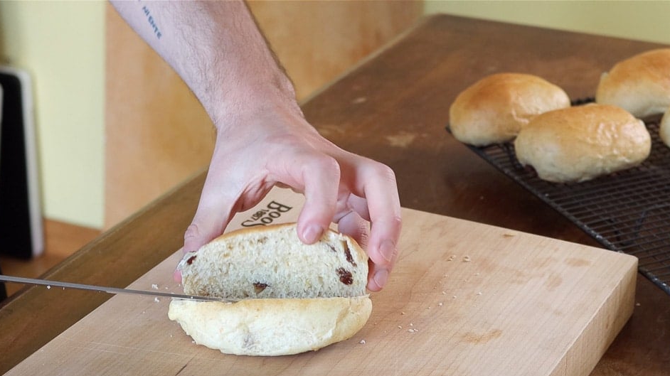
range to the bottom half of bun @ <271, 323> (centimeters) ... 85.2
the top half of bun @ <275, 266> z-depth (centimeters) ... 90.3
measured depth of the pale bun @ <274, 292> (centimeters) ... 90.5
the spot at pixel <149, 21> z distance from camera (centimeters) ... 101.5
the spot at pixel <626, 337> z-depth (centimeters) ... 93.0
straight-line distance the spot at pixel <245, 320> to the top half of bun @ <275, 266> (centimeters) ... 6.0
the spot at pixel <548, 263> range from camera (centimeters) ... 95.7
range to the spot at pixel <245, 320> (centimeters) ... 85.4
